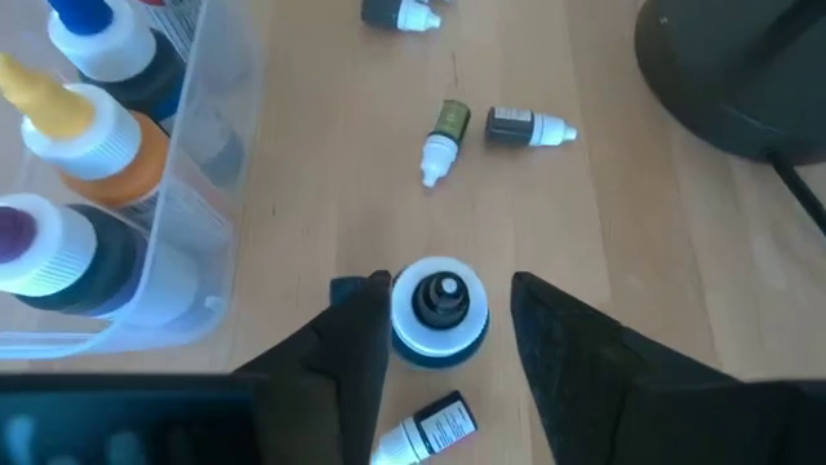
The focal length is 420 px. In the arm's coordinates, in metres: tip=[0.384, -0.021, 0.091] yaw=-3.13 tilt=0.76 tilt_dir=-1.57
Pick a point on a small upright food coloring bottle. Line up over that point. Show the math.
Small upright food coloring bottle: at (439, 310)
Going straight down, the gripper lands at: (451, 304)
Error right in the image ≈ -0.004 m
Error up in the image ≈ -0.001 m
Image right, in the arm's axes = (cos(yaw), sin(yaw)) = (cos(-3.13), sin(-3.13)) = (-1.000, -0.012)
Image up, in the arm's axes = (-sin(yaw), cos(yaw)) = (0.012, -1.000)
Move = error right × image right + error up × image up = -0.004 × (-1.000, -0.012) + (-0.001) × (0.012, -1.000) = (0.004, 0.001) m
Target = tip + move = (0.384, -0.021) + (0.004, 0.001) = (0.388, -0.020) m
Length of the move = √(0.004² + 0.001²) = 0.004 m
Lined up to begin with (within 0.02 m)? 0.004 < 0.02, so yes
